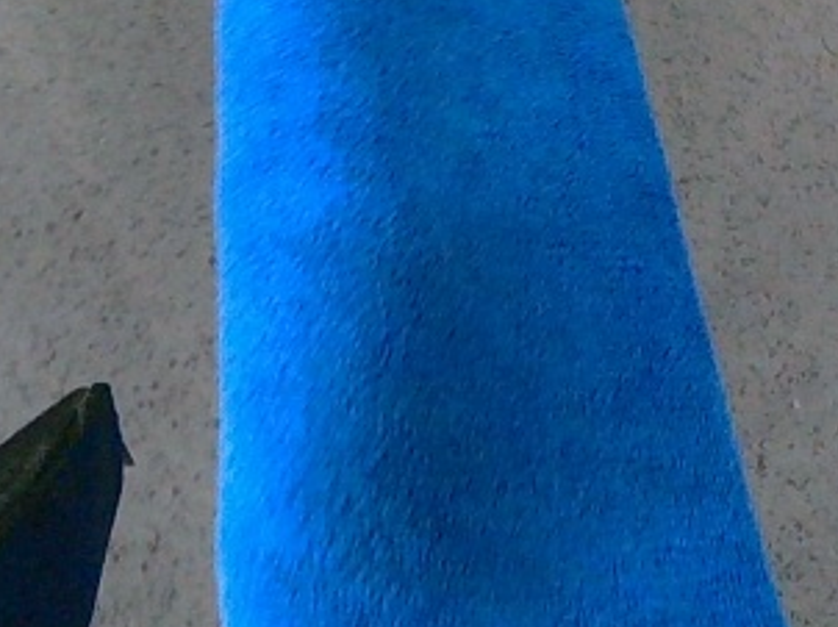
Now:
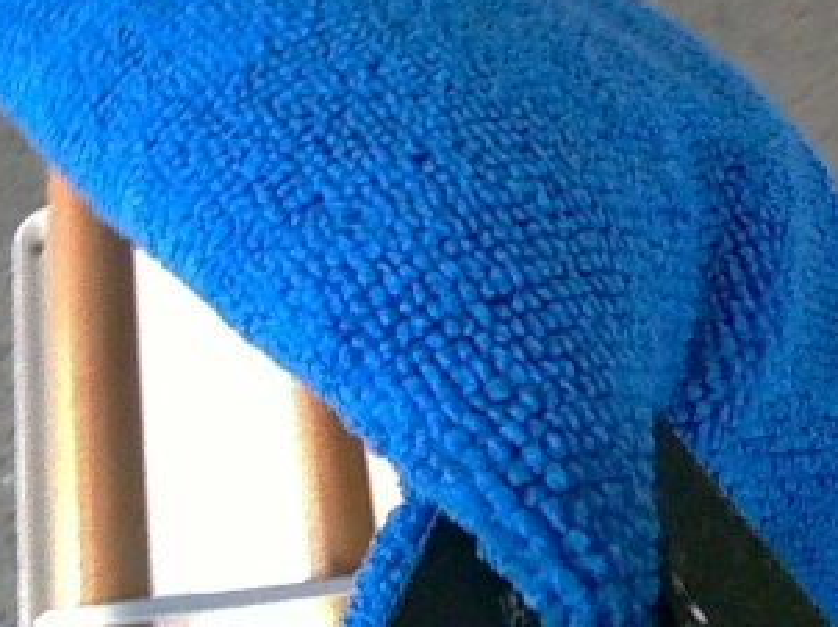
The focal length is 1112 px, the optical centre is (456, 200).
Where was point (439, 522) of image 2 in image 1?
on the gripper
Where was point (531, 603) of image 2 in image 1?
on the gripper
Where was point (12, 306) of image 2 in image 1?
hidden
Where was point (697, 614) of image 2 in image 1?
on the gripper
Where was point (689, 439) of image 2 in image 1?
on the gripper
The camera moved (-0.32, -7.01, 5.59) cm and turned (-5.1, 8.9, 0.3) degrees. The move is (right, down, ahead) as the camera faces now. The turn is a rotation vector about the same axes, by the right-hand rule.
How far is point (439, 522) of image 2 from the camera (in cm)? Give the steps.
Same point in image 1: it moves with the camera, so can't triangulate
Estimated depth ≈ 7.7 cm
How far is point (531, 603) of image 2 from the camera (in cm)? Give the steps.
Same point in image 1: it moves with the camera, so can't triangulate
Estimated depth ≈ 6.9 cm
